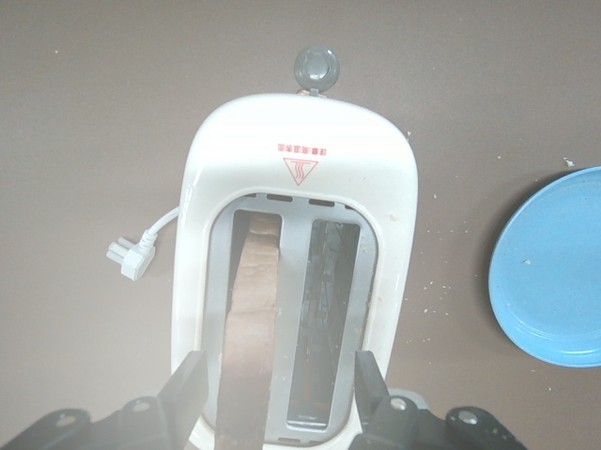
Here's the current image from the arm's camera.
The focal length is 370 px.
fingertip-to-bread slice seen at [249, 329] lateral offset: Left: 0.010 m.
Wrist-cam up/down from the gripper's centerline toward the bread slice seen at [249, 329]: Up.
